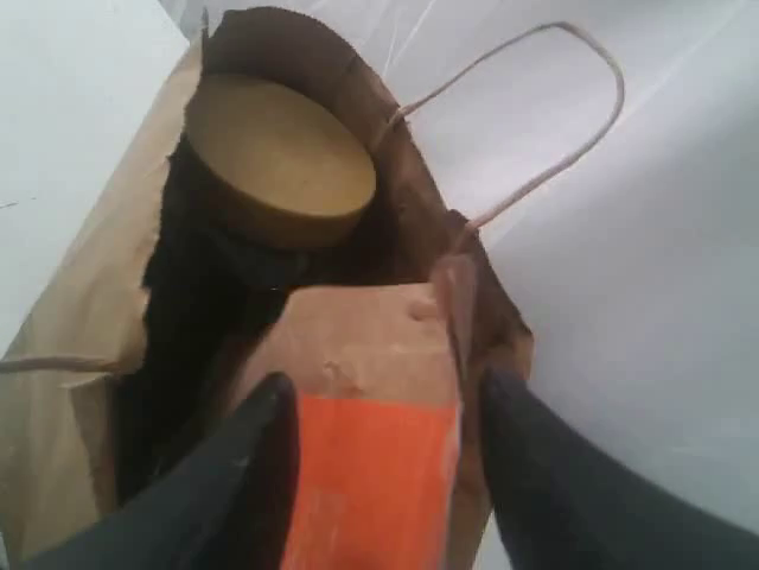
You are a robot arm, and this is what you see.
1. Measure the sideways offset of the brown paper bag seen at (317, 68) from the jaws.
left 1.1 inches
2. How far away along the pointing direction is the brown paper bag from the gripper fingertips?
8.0 inches
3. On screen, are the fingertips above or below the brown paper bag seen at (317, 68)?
below
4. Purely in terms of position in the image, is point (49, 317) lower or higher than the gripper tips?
higher
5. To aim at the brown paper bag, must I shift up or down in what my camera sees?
up
